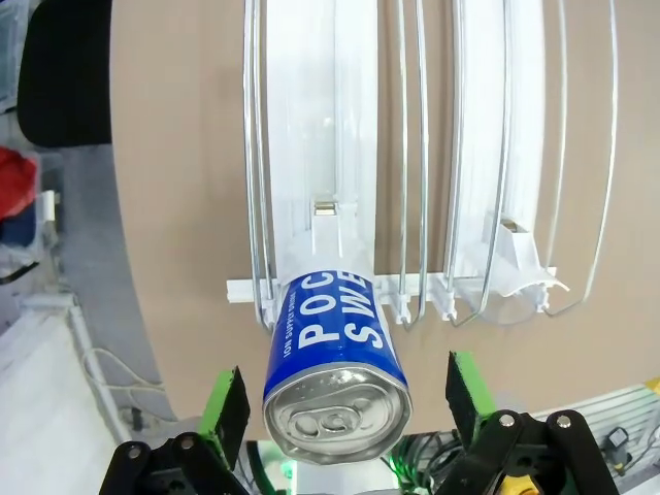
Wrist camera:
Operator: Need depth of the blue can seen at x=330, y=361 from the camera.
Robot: The estimated depth of the blue can seen at x=330, y=361 from the camera is 11 cm.
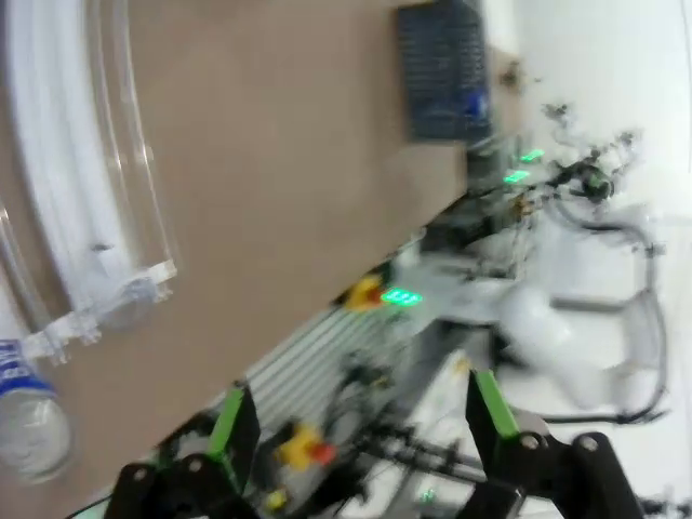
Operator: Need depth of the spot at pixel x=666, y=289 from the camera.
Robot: The estimated depth of the spot at pixel x=666, y=289 from the camera is 333 cm.
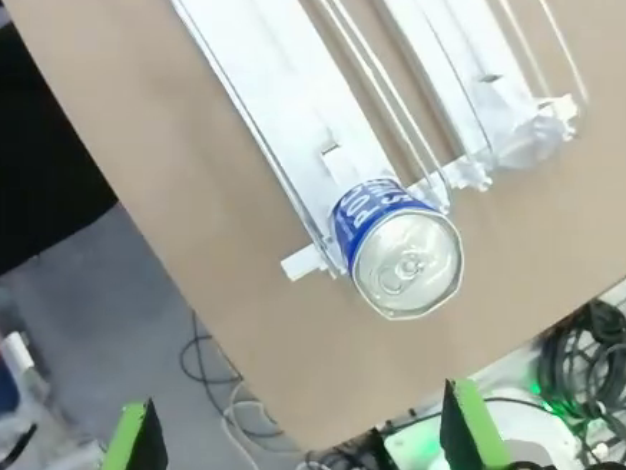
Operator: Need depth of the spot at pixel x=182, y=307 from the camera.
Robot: The estimated depth of the spot at pixel x=182, y=307 from the camera is 135 cm.
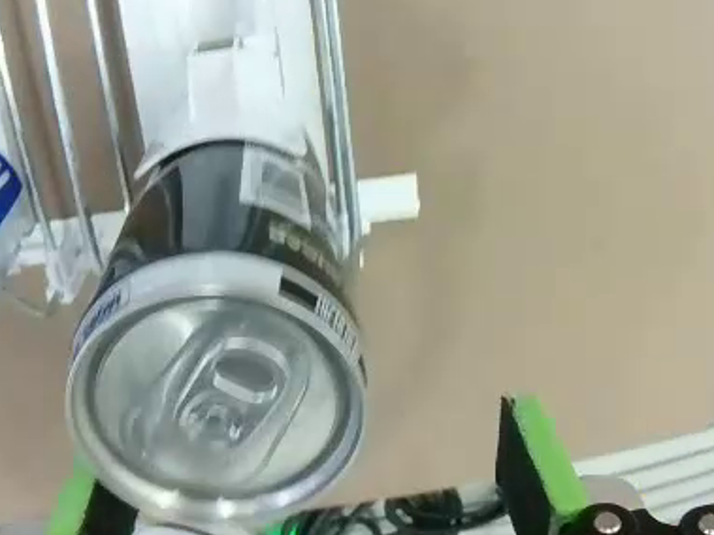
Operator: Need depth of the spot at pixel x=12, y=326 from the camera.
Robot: The estimated depth of the spot at pixel x=12, y=326 from the camera is 27 cm.
